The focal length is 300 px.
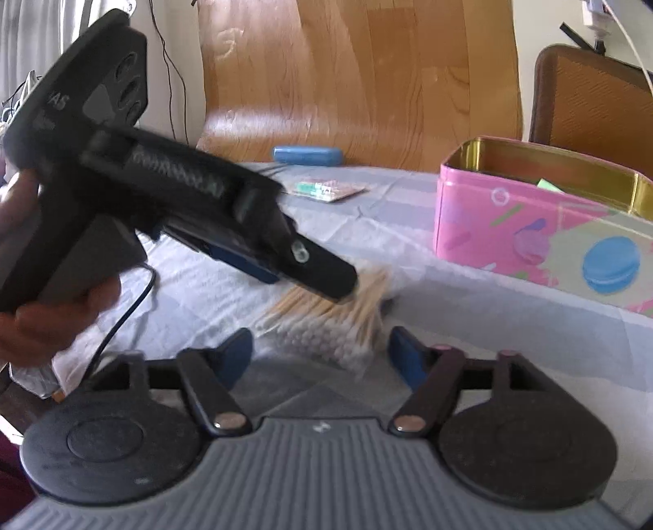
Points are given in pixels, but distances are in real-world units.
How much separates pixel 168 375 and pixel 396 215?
0.26 meters

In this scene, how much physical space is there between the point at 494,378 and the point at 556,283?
151 millimetres

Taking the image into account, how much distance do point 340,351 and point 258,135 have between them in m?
0.63

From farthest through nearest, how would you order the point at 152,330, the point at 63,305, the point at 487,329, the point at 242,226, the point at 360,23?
the point at 360,23 → the point at 152,330 → the point at 487,329 → the point at 63,305 → the point at 242,226

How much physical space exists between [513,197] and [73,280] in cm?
24.4

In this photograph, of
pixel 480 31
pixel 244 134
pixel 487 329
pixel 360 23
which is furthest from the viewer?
pixel 244 134

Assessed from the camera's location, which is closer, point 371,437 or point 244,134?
point 371,437

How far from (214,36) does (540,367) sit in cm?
86.7

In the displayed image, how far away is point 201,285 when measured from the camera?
214 millimetres

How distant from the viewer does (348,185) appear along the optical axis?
37.4 centimetres

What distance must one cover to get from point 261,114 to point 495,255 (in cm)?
61.6

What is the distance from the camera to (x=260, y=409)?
12.5 centimetres

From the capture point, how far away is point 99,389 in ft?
0.20

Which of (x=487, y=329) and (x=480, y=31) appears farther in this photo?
(x=480, y=31)

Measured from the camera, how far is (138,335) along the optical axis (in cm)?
17.1

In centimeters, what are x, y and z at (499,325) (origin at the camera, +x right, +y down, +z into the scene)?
(10.2, 3.6, 14.9)

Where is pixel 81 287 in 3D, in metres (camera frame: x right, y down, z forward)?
(-0.108, 0.011, 0.105)

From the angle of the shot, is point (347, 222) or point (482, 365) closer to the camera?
point (482, 365)

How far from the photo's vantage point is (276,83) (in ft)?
1.89

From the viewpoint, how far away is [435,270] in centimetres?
20.2

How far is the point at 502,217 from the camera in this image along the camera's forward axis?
173mm

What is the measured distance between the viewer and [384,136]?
1.705 feet

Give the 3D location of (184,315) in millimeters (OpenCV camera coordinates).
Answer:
(-91, 36, 186)
